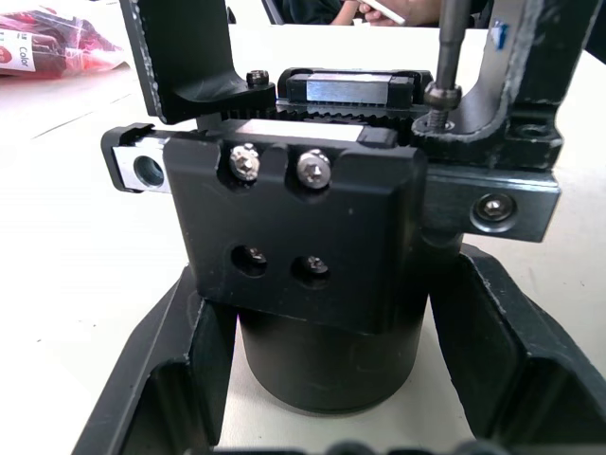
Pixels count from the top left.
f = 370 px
Q: Can you see whether the screw seen at (436, 95) or point (36, 156) is farther from the camera?
A: It would be point (36, 156).
Q: Need the farther of point (169, 159) and point (227, 52) from the camera.
A: Point (227, 52) is farther.
Q: So how far away from us is point (81, 323) in this picture?
A: Approximately 0.114 m.
Q: Could you work out the distance between point (81, 323) and the screw seen at (436, 95)?
A: Roughly 0.116 m.
Q: How far off is point (134, 186) from whoever took this picture?
A: That's 0.073 m.
Q: I'd like the distance from the camera to point (370, 278).
A: About 0.055 m from the camera.
Q: Need depth of point (348, 89) from the camera.
A: I'd say 0.073 m.
